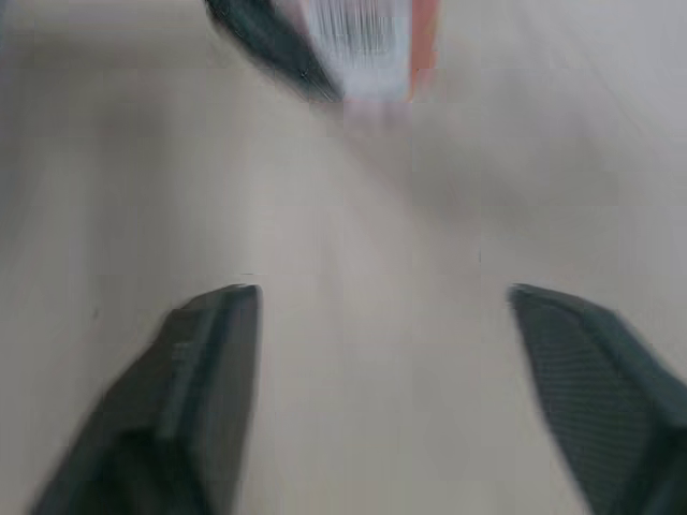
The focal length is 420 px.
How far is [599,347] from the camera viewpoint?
2.71 inches

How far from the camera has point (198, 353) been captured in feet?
0.209

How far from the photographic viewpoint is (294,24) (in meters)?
0.168

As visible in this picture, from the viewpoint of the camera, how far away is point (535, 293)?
9.2cm

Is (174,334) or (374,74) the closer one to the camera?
(174,334)

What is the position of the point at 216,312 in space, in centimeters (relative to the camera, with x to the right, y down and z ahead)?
(-2.3, 1.0, 7.4)

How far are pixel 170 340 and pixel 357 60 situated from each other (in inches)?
5.12

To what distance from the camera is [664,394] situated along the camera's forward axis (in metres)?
0.060

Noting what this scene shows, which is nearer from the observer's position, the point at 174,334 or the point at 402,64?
the point at 174,334

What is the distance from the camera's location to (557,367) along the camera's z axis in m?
0.081

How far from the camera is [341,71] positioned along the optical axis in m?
0.161

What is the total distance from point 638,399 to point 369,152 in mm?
198

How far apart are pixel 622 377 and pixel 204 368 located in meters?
0.064

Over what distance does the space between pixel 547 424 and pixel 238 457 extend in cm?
6.2

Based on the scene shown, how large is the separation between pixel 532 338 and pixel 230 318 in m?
0.065

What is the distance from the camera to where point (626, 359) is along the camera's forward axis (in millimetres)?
65

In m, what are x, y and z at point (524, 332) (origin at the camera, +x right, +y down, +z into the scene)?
(0.041, 0.017, 0.096)

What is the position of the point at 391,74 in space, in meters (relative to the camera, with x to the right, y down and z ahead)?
(0.017, -0.070, 0.160)

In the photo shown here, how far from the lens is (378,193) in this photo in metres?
0.227

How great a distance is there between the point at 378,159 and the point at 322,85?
0.076 meters
